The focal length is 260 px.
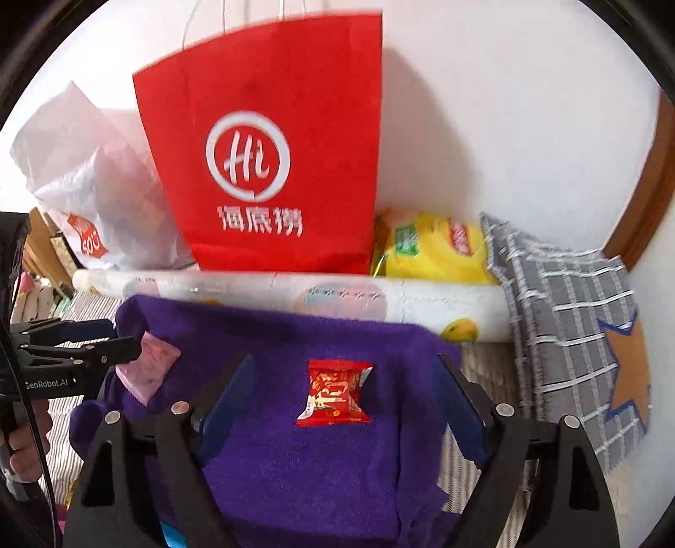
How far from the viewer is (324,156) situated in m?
0.181

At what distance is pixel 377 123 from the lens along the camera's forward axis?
15.3cm

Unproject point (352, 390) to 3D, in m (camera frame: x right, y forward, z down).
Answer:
(0.007, 0.188, 0.080)

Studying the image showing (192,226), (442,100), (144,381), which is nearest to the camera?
(144,381)

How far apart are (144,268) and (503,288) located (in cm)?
43.8

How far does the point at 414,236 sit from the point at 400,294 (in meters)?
0.084

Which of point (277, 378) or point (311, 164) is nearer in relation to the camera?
point (311, 164)

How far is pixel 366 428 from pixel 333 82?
257 mm

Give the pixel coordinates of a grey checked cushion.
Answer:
(569, 316)

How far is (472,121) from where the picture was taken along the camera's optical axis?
0.225m

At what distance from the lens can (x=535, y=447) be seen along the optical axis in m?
0.054

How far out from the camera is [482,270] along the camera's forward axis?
27.3 cm

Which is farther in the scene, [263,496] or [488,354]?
[488,354]

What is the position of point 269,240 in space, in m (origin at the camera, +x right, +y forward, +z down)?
(-0.075, 0.254, -0.046)

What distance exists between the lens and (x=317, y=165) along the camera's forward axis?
0.188m

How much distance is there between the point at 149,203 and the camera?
0.818 feet

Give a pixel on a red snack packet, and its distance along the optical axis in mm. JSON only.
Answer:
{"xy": [335, 394], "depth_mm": 184}

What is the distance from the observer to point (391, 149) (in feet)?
0.893

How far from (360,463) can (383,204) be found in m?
0.295

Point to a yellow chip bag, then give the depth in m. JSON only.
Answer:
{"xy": [430, 249], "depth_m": 0.275}

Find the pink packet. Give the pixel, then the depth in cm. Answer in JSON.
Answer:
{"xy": [147, 371], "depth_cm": 19.2}

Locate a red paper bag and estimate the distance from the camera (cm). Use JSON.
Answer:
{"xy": [270, 168], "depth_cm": 19.5}
